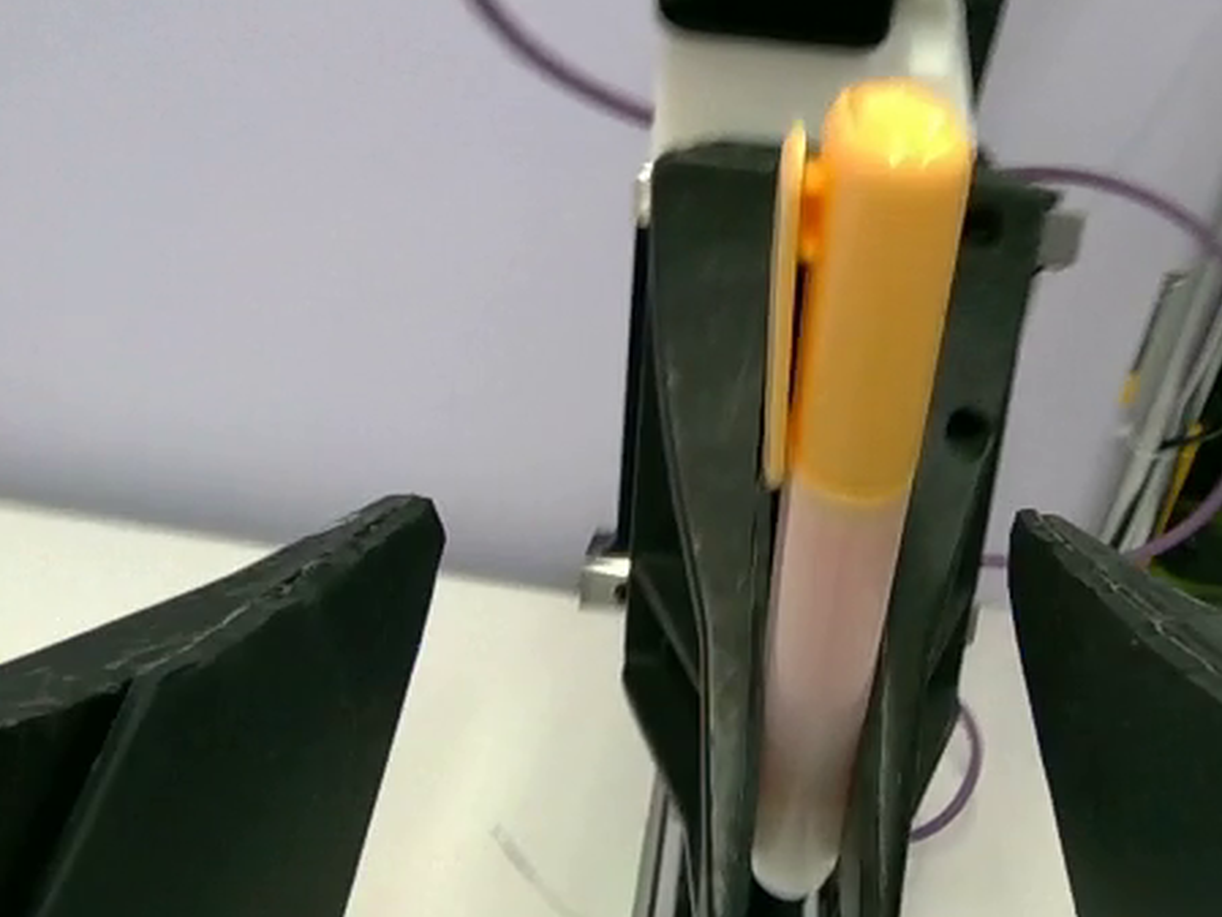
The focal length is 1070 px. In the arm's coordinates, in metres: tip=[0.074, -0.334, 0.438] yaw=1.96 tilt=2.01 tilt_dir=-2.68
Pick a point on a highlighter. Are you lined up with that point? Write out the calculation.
Highlighter: pixel (872, 210)
Where the gripper would land if lowered vertically: (709, 570)
Error right in the picture ≈ 0.008 m
Error up in the picture ≈ -0.027 m, after correcting for the viewing angle (in raw pixels, the point is above the landing spot)
Picture right, in the arm's axes = (cos(yaw), sin(yaw)) = (cos(1.96), sin(1.96)) = (-0.379, 0.925)
Picture up, in the arm's axes = (-sin(yaw), cos(yaw)) = (-0.925, -0.379)
Move = error right * picture right + error up * picture up = 0.008 * (-0.379, 0.925) + (-0.027) * (-0.925, -0.379) = (0.022, 0.018) m
New position = tip + move = (0.074, -0.334) + (0.022, 0.018) = (0.096, -0.316) m
Length of the move = sqrt(0.022^2 + 0.018^2) = 0.028 m
Lined up (within 0.02 m)? 0.028 >= 0.02, so no
